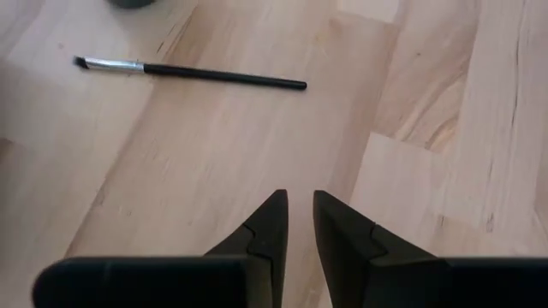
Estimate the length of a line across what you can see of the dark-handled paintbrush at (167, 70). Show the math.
Physical size ≈ 15.9 cm
Edges: (73, 61), (307, 84)
Size in the image = √((307 - 73)² + (84 - 61)²) = 235 px
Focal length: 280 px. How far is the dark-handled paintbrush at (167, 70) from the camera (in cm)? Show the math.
Distance = focal length · physical size / size in the image = 280 · 15.9 / 235 = 18.9 cm
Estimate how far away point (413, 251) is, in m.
0.06
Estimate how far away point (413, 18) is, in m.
0.19
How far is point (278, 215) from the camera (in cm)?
8.2
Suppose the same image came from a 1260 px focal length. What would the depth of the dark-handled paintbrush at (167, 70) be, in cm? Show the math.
Distance = focal length · physical size / size in the image = 1260 · 15.9 / 235 = 85.3 cm
